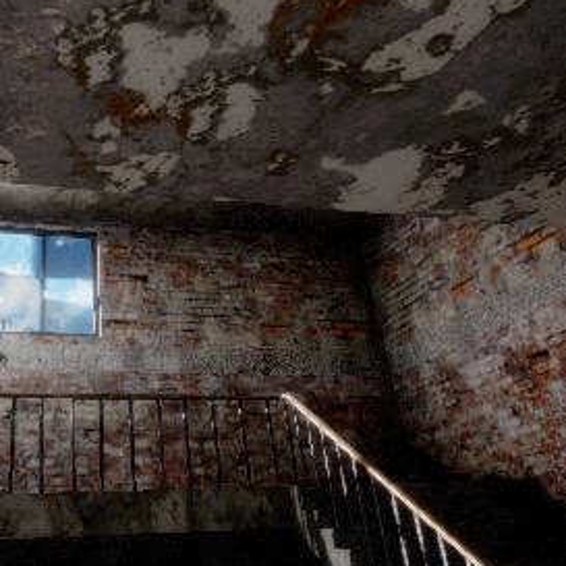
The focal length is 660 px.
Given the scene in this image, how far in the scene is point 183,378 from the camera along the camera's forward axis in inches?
306

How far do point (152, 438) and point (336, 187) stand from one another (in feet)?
14.2

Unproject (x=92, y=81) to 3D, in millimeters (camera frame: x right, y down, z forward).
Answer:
(-856, -905, 2811)

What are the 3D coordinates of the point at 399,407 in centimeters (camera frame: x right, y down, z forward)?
(130, 148, 889)

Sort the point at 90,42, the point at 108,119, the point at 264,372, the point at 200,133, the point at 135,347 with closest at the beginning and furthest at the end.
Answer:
1. the point at 90,42
2. the point at 108,119
3. the point at 200,133
4. the point at 135,347
5. the point at 264,372

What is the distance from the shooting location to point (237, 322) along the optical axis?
8354mm

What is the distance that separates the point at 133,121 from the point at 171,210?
4949 millimetres

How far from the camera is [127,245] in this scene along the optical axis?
8.08 meters

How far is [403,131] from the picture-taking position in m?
3.65

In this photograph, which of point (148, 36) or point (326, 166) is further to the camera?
point (326, 166)

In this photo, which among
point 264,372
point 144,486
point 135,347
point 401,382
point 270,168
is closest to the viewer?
point 270,168

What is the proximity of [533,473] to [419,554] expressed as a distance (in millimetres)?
2016

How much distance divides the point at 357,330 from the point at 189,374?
2398 mm

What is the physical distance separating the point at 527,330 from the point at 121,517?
166 inches

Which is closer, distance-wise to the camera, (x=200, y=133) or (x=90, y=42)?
(x=90, y=42)

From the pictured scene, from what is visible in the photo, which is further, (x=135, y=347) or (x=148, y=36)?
(x=135, y=347)

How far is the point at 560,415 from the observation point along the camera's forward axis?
682cm

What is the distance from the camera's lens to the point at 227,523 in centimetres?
577

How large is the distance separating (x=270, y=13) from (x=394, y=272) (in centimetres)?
656

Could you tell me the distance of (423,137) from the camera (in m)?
3.74

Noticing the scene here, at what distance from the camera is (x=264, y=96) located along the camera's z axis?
315 cm

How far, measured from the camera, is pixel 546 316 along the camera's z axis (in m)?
6.95

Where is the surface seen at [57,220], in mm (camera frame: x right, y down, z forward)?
(-2788, -756, 7778)
